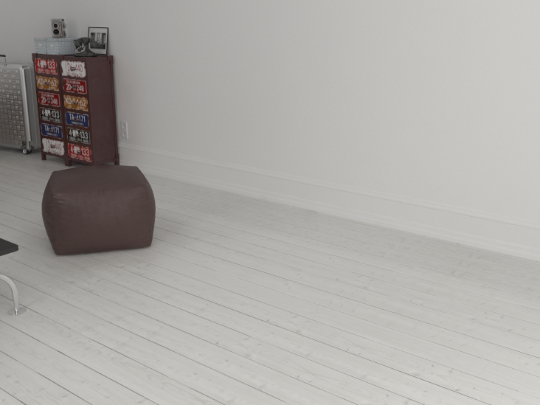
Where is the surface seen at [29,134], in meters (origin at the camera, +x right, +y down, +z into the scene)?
(-2.21, -0.62, 5.95)

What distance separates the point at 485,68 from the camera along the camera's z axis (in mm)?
3520

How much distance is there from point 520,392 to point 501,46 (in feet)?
6.16

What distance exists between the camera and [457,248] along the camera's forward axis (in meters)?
3.72

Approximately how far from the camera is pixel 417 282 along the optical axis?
326 centimetres

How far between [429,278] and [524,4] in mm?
1457

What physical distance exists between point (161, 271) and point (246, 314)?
0.66m

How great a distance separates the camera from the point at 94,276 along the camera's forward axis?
130 inches

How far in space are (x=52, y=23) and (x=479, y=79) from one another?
11.7 feet

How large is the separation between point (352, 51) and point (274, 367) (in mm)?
2211

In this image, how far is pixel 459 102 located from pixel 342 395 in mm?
1989

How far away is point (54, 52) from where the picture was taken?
17.6 feet

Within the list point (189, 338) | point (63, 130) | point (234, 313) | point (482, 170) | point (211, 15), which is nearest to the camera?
point (189, 338)

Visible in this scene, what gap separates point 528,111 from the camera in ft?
11.3

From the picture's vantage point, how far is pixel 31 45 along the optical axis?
6.01 m

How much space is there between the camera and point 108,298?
120 inches

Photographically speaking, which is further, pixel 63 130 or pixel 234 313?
pixel 63 130

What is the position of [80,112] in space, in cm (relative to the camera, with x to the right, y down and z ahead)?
(-155, -74, 531)

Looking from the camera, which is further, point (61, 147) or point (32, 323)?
point (61, 147)

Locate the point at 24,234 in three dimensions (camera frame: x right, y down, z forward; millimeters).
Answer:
(-1471, 195, 3882)

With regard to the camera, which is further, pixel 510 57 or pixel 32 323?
pixel 510 57

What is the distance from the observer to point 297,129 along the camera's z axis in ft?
14.3

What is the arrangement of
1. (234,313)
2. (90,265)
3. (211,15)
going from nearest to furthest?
(234,313), (90,265), (211,15)
